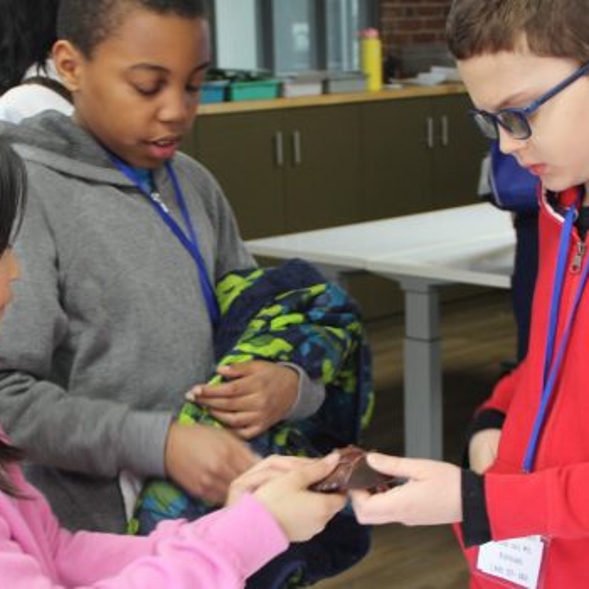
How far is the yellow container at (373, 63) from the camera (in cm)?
614.5
